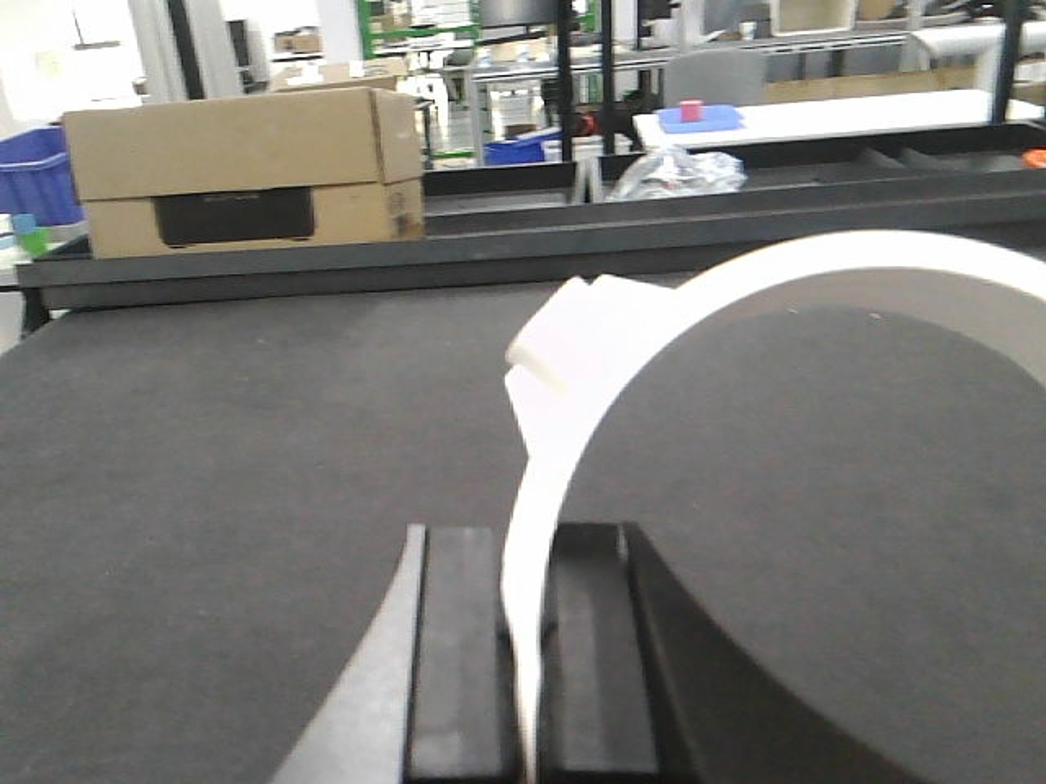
Q1. Before I do anything, I need to know how wide the box is.
A) 0.130 metres
B) 0.216 metres
A1. B

Q2. I'd like the distance from the camera to the box.
A) 0.524 metres
B) 1.126 metres
A2. B

Q3. Along whichever side is longest, how long is the box?
A) 0.484 metres
B) 0.274 metres
A3. A

